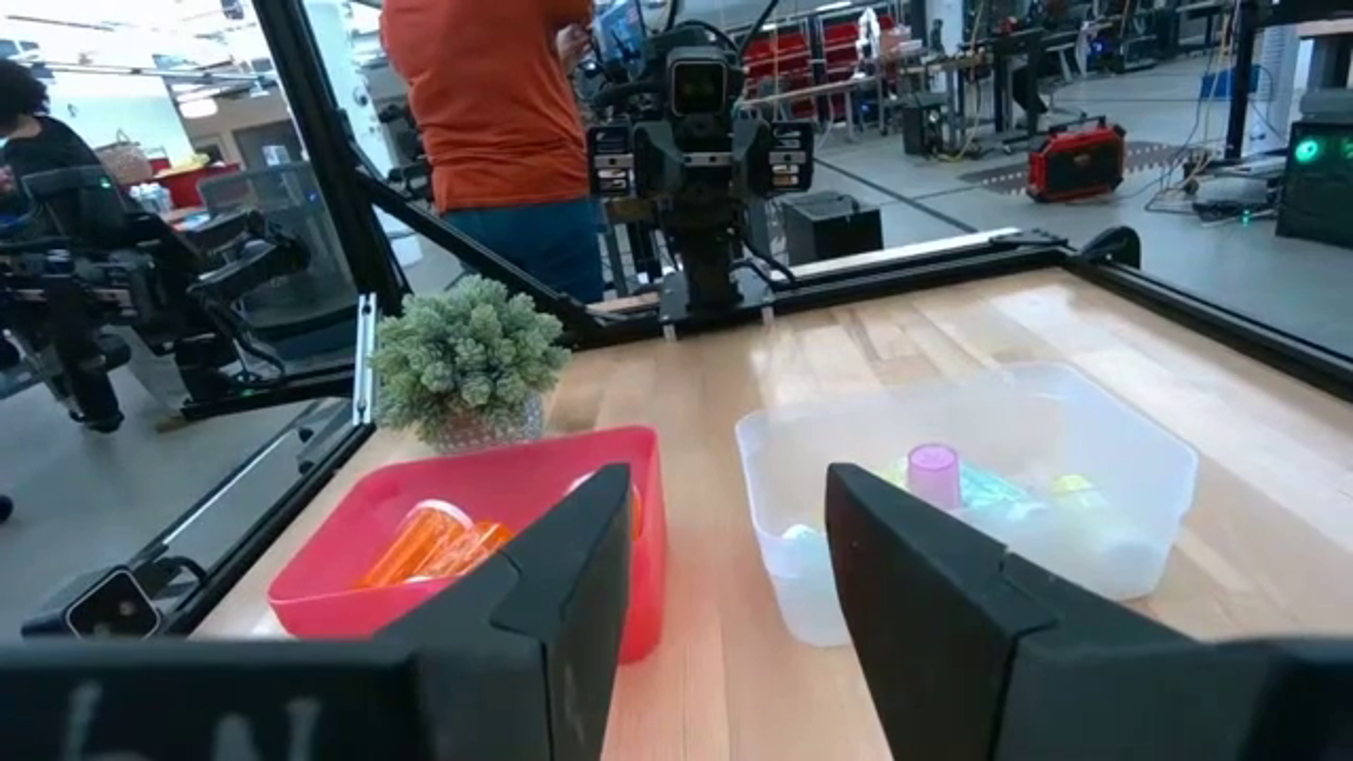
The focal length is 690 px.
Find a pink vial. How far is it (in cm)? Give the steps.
Position in the image: (933, 470)
Edge pixels: (905, 477), (960, 477)
Apparent size = 960 - 905 = 55 px
True size ≈ 2.4 cm
Depth = focal length × true size / apparent size = 690 × 2.4 / 55 = 30.1 cm
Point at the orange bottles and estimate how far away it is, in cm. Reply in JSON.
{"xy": [423, 546], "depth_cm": 36.8}
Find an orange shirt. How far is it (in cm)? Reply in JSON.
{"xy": [497, 106], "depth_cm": 121.9}
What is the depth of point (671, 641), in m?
0.326
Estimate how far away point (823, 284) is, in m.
0.765
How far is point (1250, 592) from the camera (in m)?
0.287
